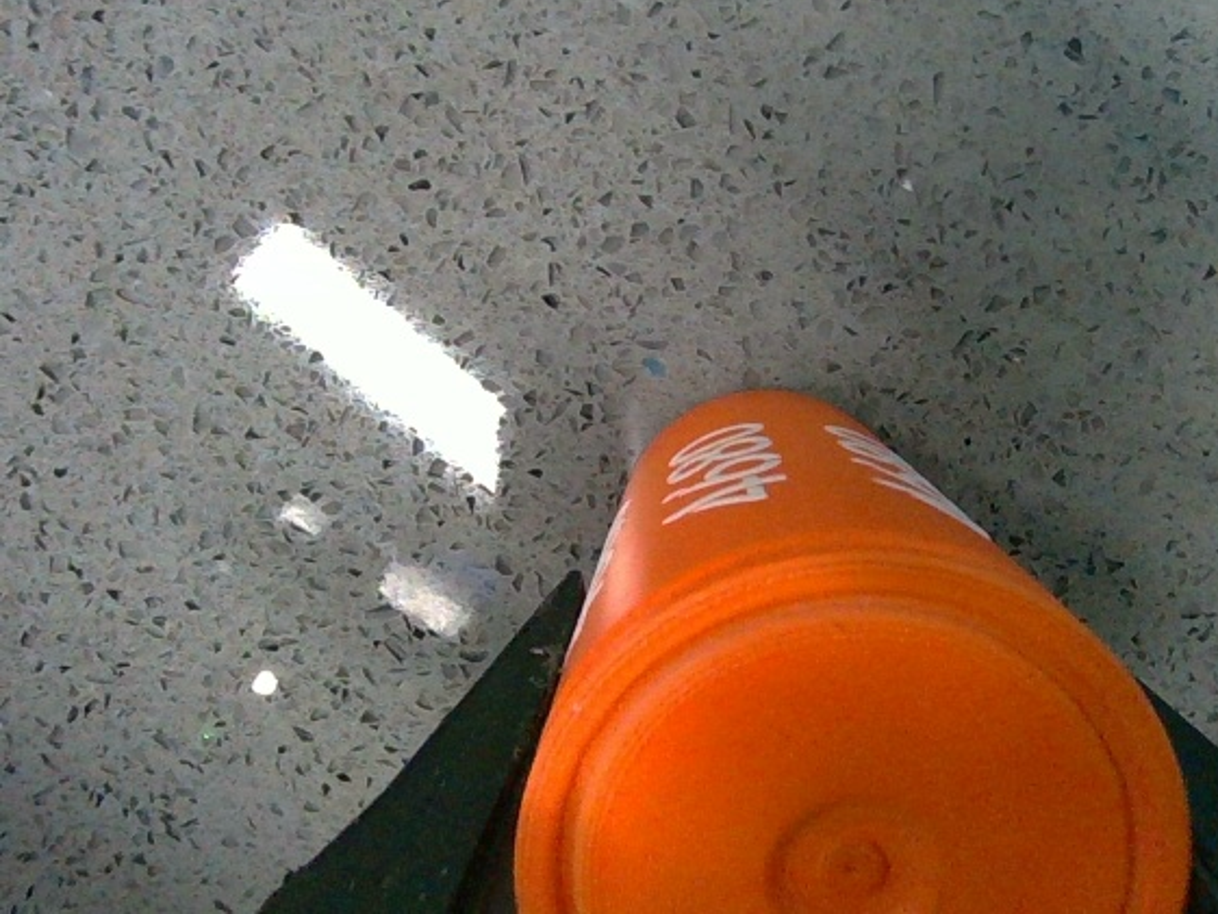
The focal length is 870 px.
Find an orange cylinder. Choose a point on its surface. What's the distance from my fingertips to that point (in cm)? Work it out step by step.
Where the fingertips would meet: pixel (763, 597), depth: about 10.0 cm
Orange cylinder: pixel (828, 708), depth: about 5.9 cm
Forward = object depth - fingertip depth = 5.9 - 10.0 = -4.1 cm
Right of the fingertips: about 0.1 cm
Down from the fingertips: about -0.2 cm
Straight-line distance = sqrt(forward^2 + right^2 + down^2) = sqrt((-4.1)^2 + 0.1^2 + (-0.2)^2) = 4.1 cm
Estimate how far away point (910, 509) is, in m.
0.07
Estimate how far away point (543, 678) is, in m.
0.08
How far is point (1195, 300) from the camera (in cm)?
13.3
